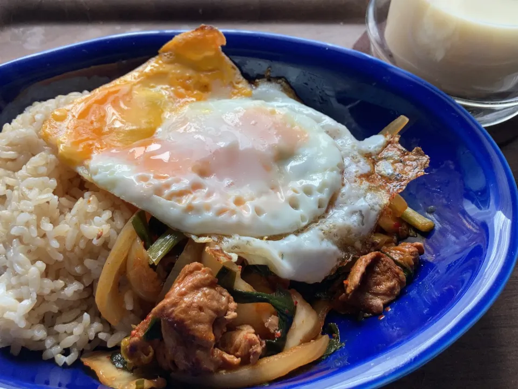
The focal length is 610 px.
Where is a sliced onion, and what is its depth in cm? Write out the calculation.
Pixel: (113, 277)
Edges: (106, 319), (130, 219)
Span in pixels = √((130 - 106)² + (319 - 219)²) = 103 px
True span ≈ 3.5 cm
Distance from the camera = focal length × true span / span in pixels = 610 × 3.5 / 103 = 20.7 cm
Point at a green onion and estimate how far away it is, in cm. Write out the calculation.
Pixel: (273, 299)
Edges: (222, 267), (289, 329)
Span in pixels = √((289 - 222)² + (329 - 267)²) = 91 px
True span ≈ 3.0 cm
Distance from the camera = focal length × true span / span in pixels = 610 × 3.0 / 91 = 20.1 cm
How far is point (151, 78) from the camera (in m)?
0.246
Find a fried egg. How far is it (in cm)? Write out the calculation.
Pixel: (233, 158)
Edges: (58, 109), (381, 209)
Span in pixels = √((381 - 58)² + (209 - 109)²) = 338 px
True span ≈ 12.3 cm
Distance from the camera = focal length × true span / span in pixels = 610 × 12.3 / 338 = 22.2 cm
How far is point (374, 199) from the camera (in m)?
0.227
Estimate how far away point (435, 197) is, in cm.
23.7
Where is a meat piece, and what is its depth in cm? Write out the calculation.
Pixel: (189, 324)
Edges: (165, 369), (215, 277)
Span in pixels = √((215 - 165)² + (369 - 277)²) = 105 px
True span ≈ 3.2 cm
Distance from the camera = focal length × true span / span in pixels = 610 × 3.2 / 105 = 18.6 cm
